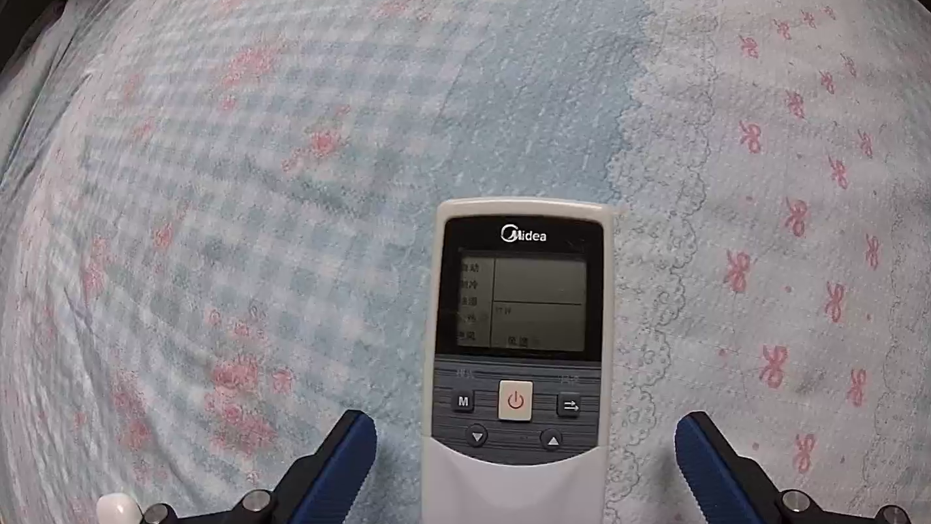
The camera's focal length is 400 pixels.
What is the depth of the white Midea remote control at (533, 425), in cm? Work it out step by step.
Actual span ≈ 5.4 cm
Opposite edges: (422, 421), (607, 429)
Span in pixels = √((607 - 422)² + (429 - 421)²) = 185 px
Distance from the camera = focal length · actual span / span in pixels = 400 · 5.4 / 185 = 11.7 cm
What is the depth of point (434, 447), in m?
0.112
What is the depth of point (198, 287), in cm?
13.5
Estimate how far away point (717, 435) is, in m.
0.096
